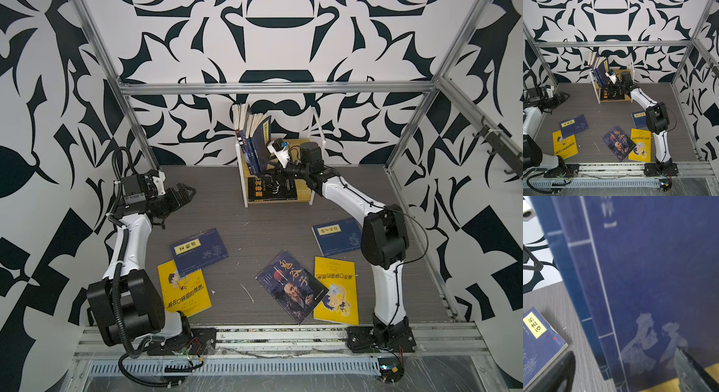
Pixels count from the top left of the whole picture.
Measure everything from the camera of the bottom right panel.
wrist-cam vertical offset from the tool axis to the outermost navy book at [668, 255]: 7.1 cm up
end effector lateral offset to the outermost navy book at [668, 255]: 2.0 cm right
